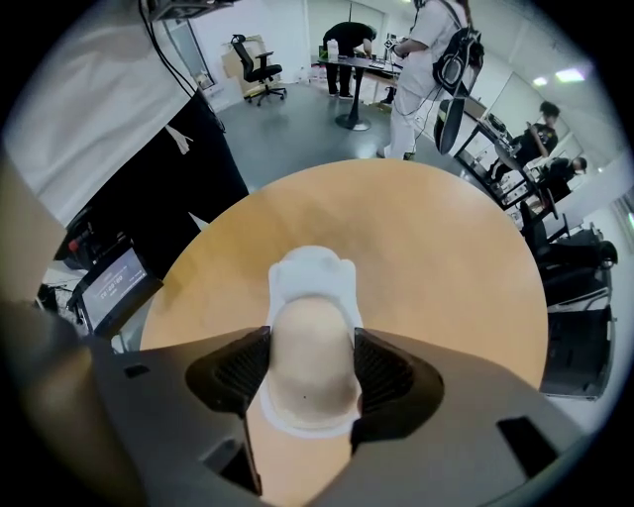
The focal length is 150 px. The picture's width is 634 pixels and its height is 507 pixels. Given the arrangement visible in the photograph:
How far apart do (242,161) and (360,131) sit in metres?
1.23

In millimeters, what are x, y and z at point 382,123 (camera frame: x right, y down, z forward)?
(767, -1508, 1302)

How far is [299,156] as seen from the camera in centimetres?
117.7

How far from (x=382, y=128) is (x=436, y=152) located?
2.133ft

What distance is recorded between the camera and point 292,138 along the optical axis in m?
1.28

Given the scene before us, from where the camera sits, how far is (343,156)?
1.15 m

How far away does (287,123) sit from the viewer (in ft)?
4.60

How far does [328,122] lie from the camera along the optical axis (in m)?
1.36

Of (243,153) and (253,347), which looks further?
(243,153)

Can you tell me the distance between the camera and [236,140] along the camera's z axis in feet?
4.56

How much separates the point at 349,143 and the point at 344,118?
491 millimetres

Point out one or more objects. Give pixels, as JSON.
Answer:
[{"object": "white dish", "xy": [308, 269]}]

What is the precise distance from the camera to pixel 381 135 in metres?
1.23

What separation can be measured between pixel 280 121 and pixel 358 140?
100.1 centimetres

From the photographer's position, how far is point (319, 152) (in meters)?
1.18

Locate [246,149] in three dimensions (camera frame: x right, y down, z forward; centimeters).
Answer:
(-73.4, -111.4, 130.0)

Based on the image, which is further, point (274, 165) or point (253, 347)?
point (274, 165)
